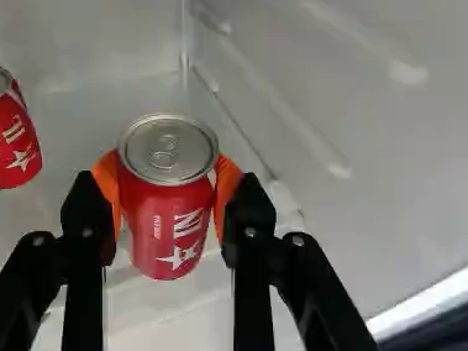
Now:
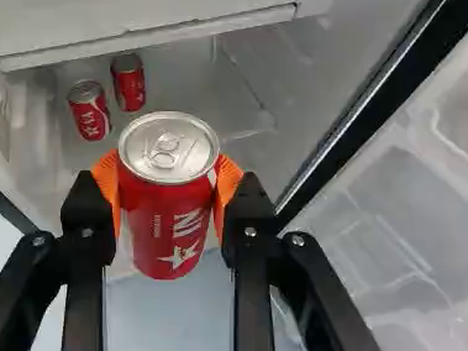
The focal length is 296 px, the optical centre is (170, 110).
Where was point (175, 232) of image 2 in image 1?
moved
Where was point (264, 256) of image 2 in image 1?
on the gripper
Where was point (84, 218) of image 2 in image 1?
on the gripper
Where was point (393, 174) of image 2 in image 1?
out of view
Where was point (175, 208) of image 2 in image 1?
moved
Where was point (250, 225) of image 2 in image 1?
on the gripper
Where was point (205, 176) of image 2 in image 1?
moved
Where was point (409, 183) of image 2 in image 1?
out of view
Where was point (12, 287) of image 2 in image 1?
on the gripper
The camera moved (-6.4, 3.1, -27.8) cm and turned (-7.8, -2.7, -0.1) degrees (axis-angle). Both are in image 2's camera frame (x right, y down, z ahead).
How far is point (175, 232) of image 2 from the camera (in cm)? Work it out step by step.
In image 1: it moved, so can't triangulate
Depth ≈ 18.2 cm
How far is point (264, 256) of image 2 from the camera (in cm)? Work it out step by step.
In image 1: it moves with the camera, so can't triangulate
Depth ≈ 11.7 cm
